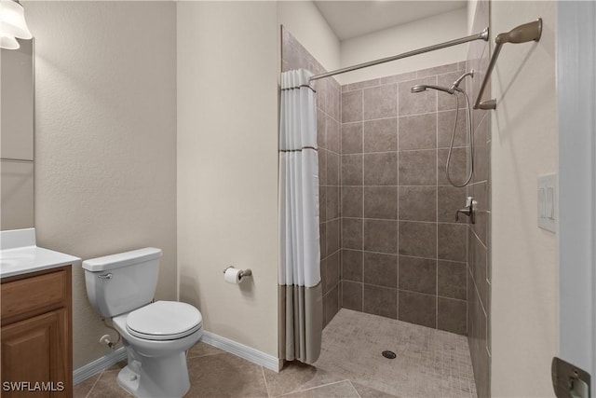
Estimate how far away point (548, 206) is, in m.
0.588
